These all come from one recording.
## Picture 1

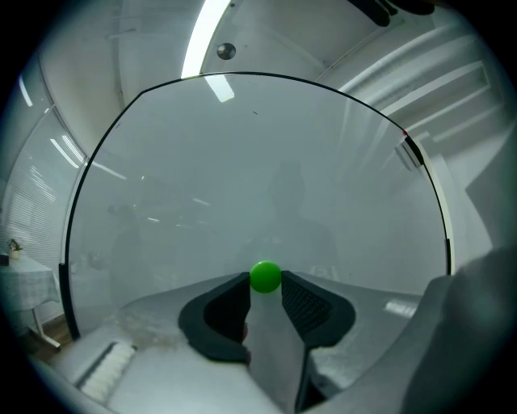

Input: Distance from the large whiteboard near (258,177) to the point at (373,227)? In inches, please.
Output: About 6.9 inches apart.
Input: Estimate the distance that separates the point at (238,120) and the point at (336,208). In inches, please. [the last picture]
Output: 7.5 inches or so.
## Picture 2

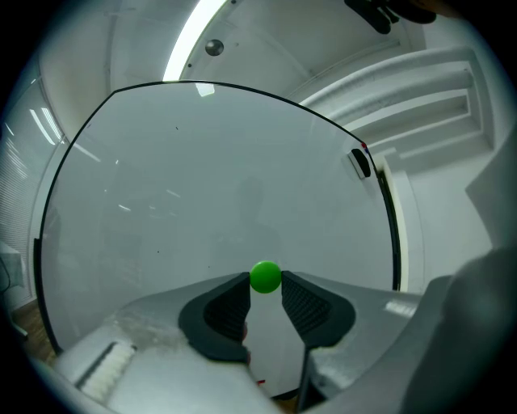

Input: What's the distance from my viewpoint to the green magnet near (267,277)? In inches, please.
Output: 3.8 inches or so.
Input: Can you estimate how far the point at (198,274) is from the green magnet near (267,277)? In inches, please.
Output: Around 4.5 inches.
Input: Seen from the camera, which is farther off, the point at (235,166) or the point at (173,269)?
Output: The point at (235,166), by depth.
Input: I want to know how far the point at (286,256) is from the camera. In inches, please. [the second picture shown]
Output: Its depth is about 7.9 inches.
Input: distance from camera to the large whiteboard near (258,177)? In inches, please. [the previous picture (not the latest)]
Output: Close to 5.5 inches.
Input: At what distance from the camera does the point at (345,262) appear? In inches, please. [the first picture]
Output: Roughly 4.7 inches.
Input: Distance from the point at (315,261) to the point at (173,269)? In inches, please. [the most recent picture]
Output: Close to 9.5 inches.
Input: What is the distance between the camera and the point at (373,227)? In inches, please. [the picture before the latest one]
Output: 5.4 inches, roughly.
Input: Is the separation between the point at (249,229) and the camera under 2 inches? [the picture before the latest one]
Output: No.
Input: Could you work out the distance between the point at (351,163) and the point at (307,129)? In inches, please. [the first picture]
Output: That's roughly 3.6 inches.
